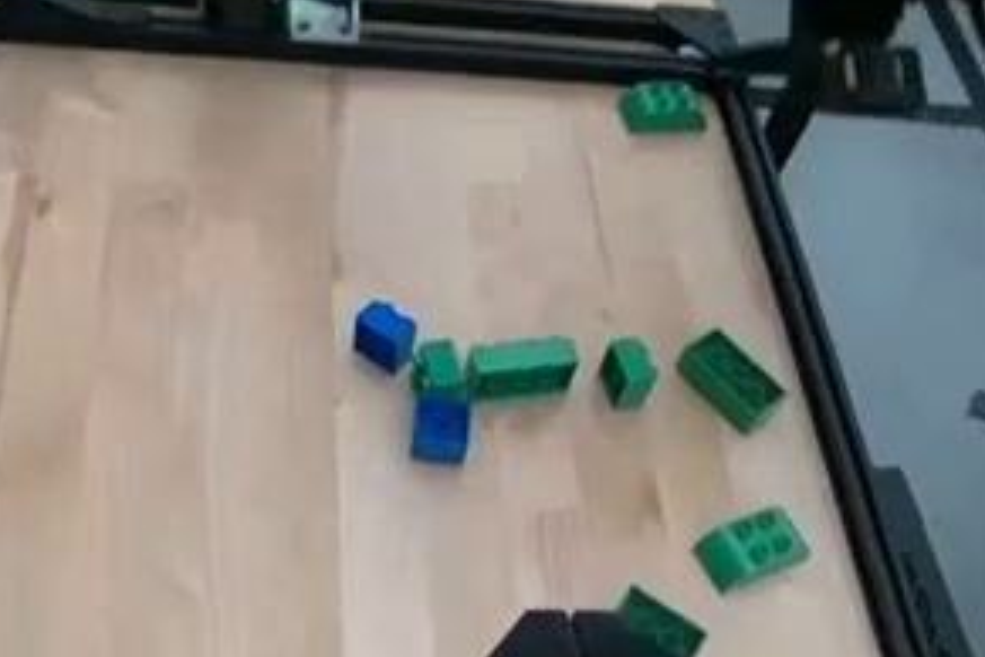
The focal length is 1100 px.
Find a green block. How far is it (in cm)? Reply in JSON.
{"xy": [719, 370], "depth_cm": 68.5}
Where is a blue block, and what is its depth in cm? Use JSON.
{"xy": [380, 323], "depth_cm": 64.7}
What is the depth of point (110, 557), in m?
0.57
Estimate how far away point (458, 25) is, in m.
0.85
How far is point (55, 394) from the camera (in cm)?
62.0
